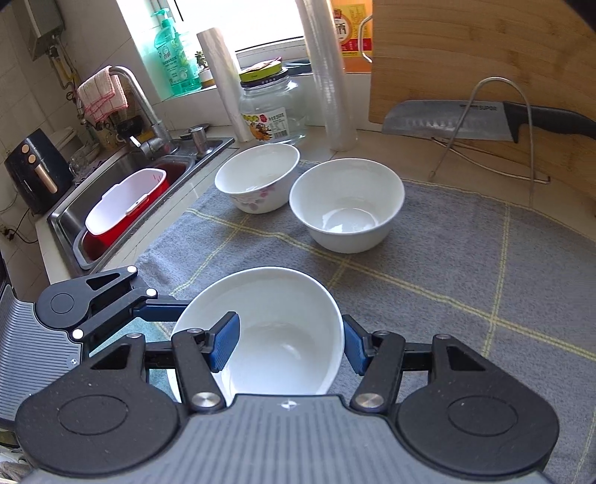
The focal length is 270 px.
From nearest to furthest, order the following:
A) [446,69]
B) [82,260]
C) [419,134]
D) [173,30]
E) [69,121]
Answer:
[446,69], [419,134], [82,260], [173,30], [69,121]

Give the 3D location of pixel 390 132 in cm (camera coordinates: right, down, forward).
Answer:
(13.7, -16.5, 32.9)

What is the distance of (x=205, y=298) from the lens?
0.520 ft

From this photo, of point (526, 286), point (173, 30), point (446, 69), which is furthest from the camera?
point (173, 30)

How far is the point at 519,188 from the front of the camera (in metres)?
0.263

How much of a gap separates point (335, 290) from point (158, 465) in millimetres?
224

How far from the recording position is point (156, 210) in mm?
443

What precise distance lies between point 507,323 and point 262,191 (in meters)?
0.280

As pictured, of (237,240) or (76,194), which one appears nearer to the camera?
(237,240)

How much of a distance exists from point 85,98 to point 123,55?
0.264 metres

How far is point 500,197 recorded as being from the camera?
0.264 m

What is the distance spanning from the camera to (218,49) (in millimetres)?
382

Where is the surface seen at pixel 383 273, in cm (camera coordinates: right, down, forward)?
(8.8, 1.7, 24.8)

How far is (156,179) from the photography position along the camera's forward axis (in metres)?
0.545

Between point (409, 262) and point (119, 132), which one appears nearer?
point (409, 262)

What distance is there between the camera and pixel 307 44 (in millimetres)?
298

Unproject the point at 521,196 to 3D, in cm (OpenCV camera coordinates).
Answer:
(29.7, -7.5, 25.4)

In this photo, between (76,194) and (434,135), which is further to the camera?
(76,194)

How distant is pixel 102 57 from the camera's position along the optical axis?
629 mm

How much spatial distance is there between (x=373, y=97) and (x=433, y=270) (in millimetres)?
245

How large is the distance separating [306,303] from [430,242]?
171 mm

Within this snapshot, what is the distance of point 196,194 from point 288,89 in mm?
231

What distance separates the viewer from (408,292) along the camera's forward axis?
0.754 feet
